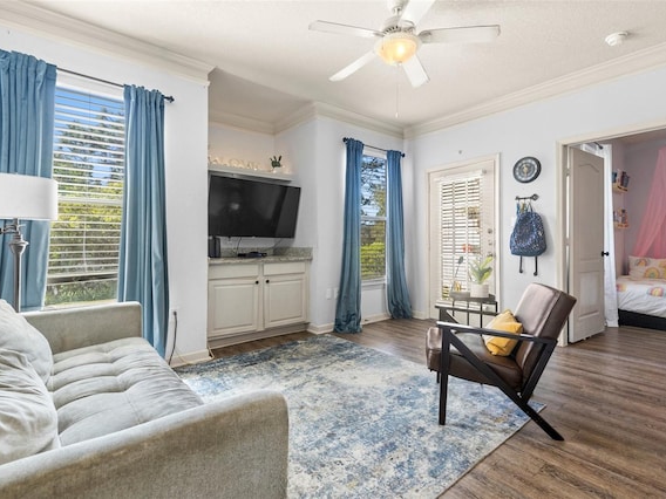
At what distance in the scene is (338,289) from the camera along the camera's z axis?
446 centimetres

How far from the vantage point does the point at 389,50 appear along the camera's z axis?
7.61 ft

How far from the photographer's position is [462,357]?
2.15m

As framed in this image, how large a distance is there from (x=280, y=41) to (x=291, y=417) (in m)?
2.85

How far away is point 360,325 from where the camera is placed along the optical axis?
4.48 m

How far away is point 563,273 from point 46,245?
4558 mm

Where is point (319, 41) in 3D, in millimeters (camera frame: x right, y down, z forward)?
(-109, -1702, 2943)

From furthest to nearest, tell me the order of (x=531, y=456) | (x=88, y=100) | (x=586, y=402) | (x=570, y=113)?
(x=570, y=113) > (x=88, y=100) > (x=586, y=402) > (x=531, y=456)

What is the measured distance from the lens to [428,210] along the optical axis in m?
4.96

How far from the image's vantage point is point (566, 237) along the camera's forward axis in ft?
12.2

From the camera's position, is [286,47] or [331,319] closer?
[286,47]

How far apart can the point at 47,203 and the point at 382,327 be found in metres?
3.60

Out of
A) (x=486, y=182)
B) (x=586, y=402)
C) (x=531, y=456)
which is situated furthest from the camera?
(x=486, y=182)

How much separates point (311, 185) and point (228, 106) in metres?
1.35

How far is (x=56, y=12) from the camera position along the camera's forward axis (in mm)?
2584

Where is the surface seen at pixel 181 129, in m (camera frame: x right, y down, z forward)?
(-1.35, -1.07, 3.21)

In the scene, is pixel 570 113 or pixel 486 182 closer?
pixel 570 113

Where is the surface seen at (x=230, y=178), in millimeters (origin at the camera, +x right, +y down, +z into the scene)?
(-1127, -781, 3969)

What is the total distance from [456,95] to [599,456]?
355 centimetres

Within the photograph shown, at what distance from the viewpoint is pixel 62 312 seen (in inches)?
83.1

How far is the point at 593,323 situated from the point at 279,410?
14.4 ft

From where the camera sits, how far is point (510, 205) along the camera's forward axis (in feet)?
13.5

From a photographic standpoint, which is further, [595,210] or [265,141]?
[265,141]
